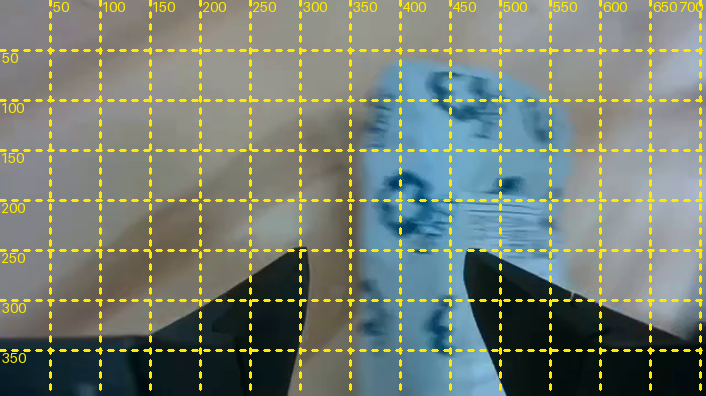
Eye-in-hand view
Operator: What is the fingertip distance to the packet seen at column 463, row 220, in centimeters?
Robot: The packet seen at column 463, row 220 lies roughly 4.7 cm from the fingertips.
